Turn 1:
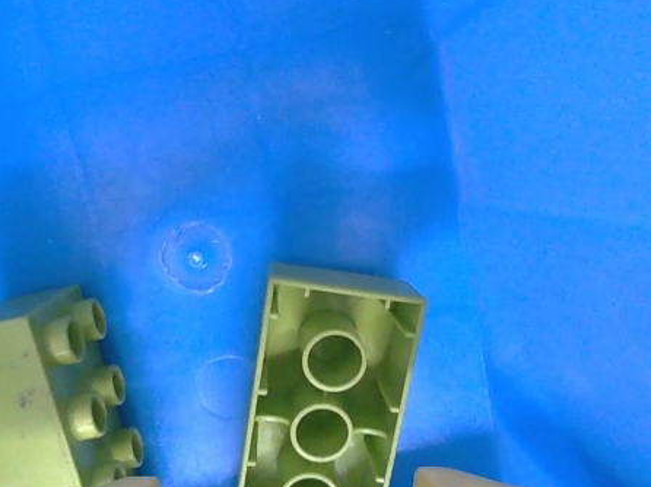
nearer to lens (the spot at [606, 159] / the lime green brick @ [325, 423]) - the spot at [606, 159]
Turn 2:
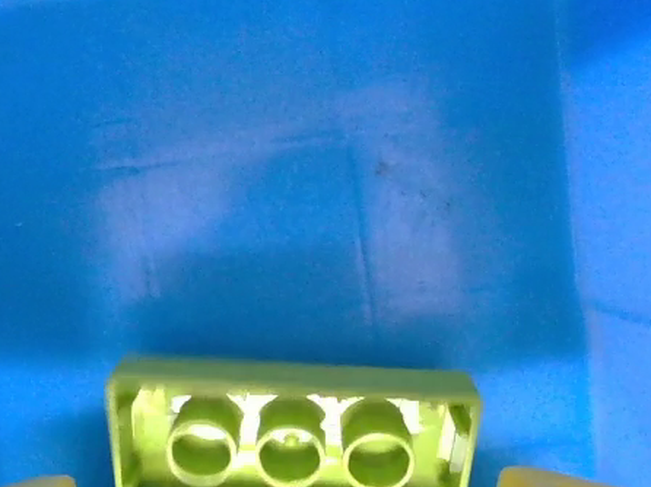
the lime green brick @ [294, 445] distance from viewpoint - 10.9 cm
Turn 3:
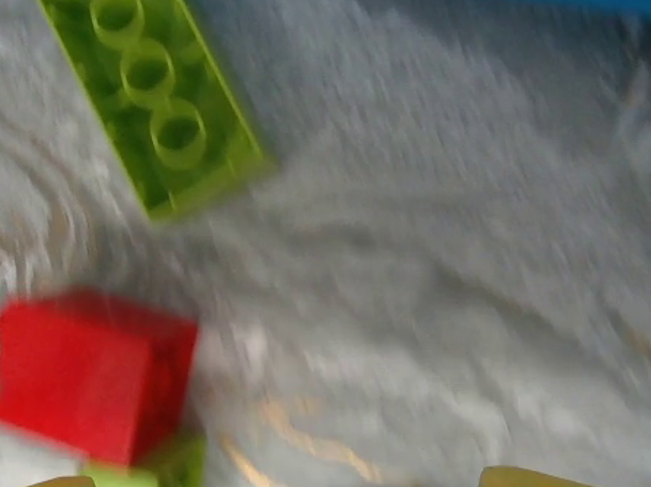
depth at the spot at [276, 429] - 15.0 cm
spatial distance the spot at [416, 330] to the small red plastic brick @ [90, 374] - 7.9 cm
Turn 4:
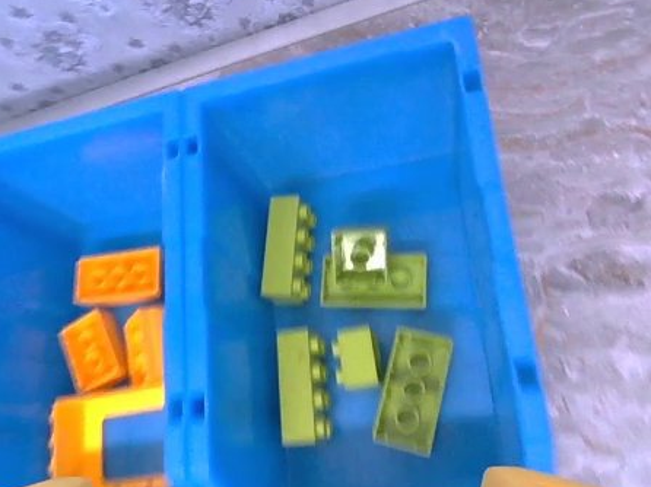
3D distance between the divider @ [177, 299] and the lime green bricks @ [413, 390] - 14.2 cm
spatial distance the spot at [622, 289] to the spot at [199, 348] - 24.0 cm
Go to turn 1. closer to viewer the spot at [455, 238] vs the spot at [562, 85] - the spot at [562, 85]
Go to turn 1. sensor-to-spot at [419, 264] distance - 13.5 cm
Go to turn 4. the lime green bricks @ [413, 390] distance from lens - 32.0 cm
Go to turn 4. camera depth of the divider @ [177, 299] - 27.0 cm
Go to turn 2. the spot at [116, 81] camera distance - 10.8 cm
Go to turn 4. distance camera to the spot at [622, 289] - 33.4 cm
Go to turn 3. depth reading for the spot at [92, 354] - 12.3 cm
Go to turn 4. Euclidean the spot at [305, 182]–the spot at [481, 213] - 15.2 cm
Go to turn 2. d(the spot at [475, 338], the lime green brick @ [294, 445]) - 4.2 cm
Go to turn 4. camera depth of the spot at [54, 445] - 34.4 cm
